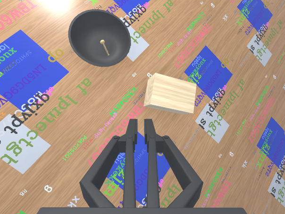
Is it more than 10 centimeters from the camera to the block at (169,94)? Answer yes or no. Yes.
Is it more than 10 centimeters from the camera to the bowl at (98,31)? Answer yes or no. Yes.
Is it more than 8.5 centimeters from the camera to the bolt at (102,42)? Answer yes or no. Yes.
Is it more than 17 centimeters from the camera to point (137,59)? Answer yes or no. Yes.
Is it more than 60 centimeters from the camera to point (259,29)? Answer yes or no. No.
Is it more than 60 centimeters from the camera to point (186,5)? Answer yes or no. No.
